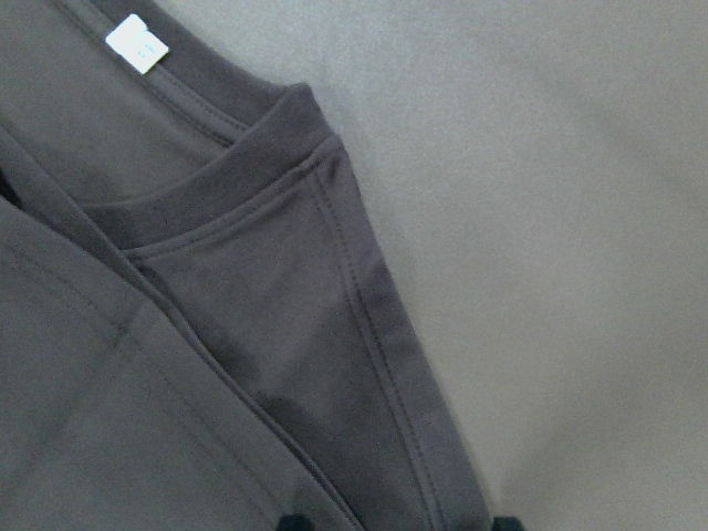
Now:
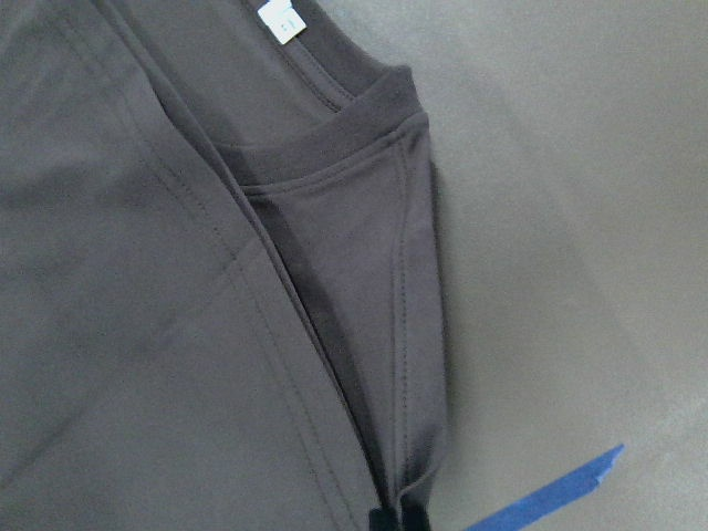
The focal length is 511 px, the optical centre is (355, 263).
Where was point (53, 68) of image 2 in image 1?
out of view
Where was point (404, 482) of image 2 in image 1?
out of view
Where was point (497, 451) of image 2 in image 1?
out of view
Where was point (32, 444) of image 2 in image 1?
out of view
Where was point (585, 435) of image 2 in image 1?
out of view
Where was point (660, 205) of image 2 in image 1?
out of view
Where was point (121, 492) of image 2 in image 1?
out of view
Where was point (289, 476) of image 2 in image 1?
out of view
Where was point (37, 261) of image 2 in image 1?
out of view
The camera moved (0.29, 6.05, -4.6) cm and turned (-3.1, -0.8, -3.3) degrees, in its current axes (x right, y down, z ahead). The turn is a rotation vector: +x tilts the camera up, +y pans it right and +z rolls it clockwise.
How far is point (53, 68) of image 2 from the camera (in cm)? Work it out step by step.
In image 1: out of view, so can't triangulate
Depth ≈ 23.4 cm
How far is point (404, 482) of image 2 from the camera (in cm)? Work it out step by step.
In image 1: out of view, so can't triangulate
Depth ≈ 17.1 cm
